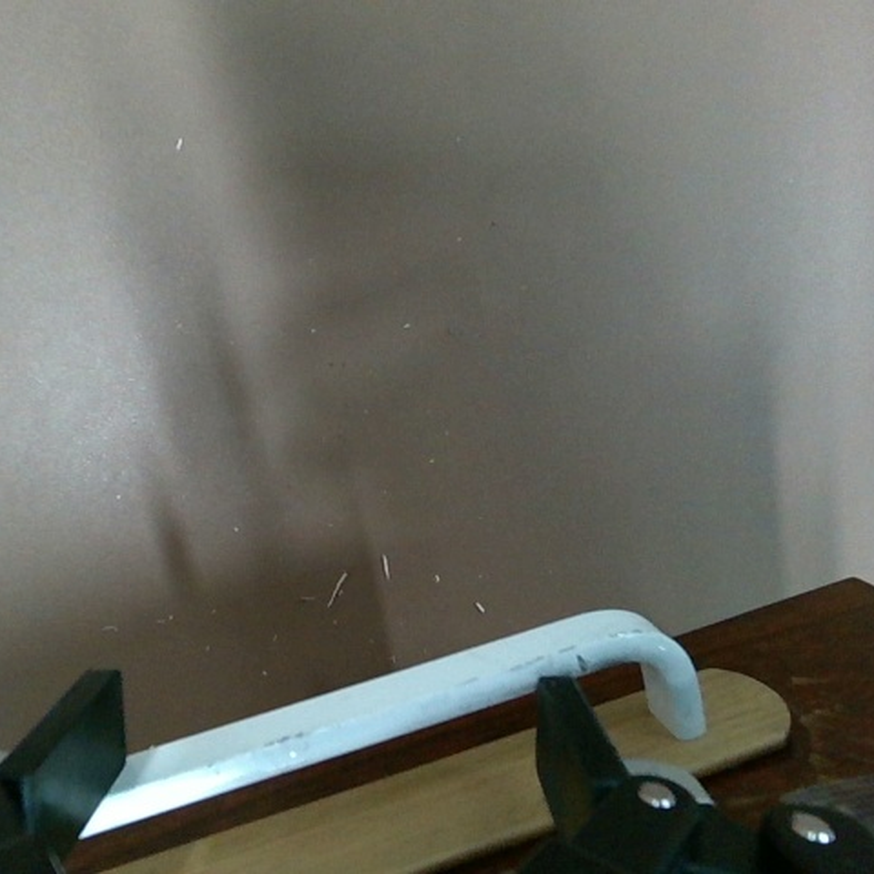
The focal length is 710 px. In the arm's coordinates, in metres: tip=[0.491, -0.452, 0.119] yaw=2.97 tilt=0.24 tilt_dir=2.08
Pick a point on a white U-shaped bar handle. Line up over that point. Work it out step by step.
White U-shaped bar handle: pixel (230, 756)
Going straight down, the gripper lands at: (323, 711)
Error right in the picture ≈ -0.021 m
Error up in the picture ≈ 0.004 m
Picture right, in the arm's axes = (cos(yaw), sin(yaw)) = (cos(2.97), sin(2.97)) = (-0.985, 0.171)
Picture up, in the arm's axes = (-sin(yaw), cos(yaw)) = (-0.171, -0.985)
Move = error right × picture right + error up × picture up = -0.021 × (-0.985, 0.171) + 0.004 × (-0.171, -0.985) = (0.020, -0.008) m
Goal = tip + move = (0.491, -0.452) + (0.020, -0.008) = (0.511, -0.460) m
Length of the move = √(0.020² + (-0.008)²) = 0.022 m
Lined up before the move (within 0.02 m)? 0.022 ≥ 0.02, so no
